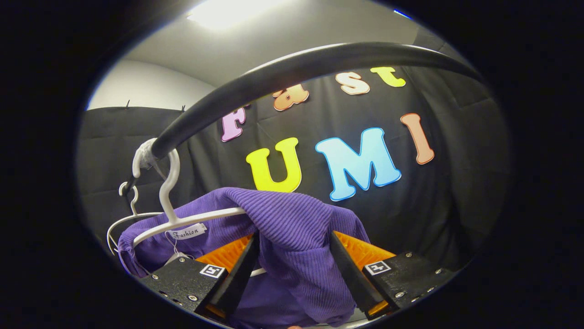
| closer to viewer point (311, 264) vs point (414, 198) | point (311, 264) |
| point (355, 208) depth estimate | 24 inches |
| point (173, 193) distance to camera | 34 inches |
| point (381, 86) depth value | 24 inches |
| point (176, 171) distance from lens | 4 inches |
